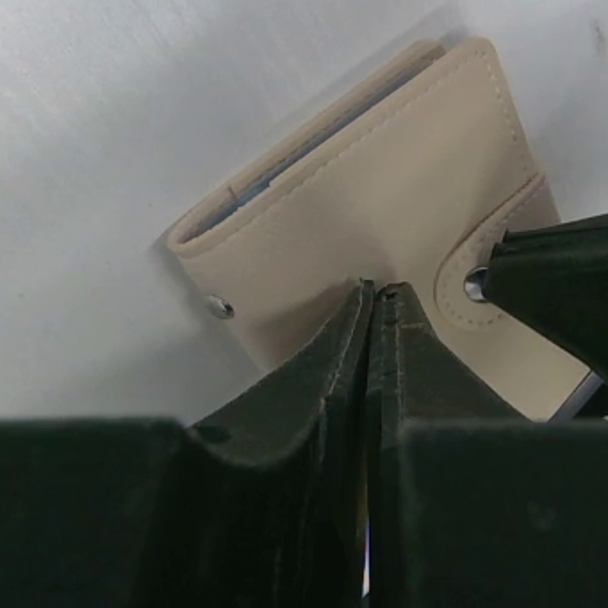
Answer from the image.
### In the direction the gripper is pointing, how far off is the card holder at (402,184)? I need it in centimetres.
1.8 cm

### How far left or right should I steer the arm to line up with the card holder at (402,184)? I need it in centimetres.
right by 0.5 cm

